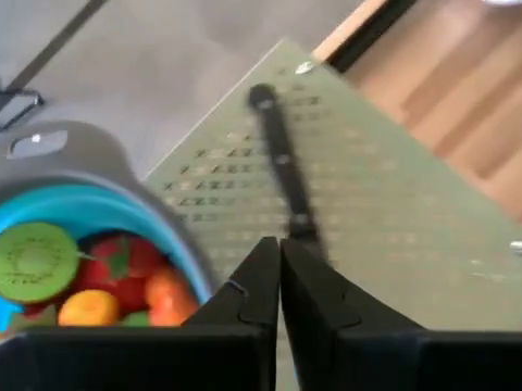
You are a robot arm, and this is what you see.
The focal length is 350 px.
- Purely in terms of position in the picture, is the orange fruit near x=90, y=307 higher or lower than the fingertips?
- Lower.
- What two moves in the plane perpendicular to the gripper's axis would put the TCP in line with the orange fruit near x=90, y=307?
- 9.5 cm left; 6.7 cm down.
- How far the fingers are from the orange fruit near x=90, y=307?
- 13.3 cm.
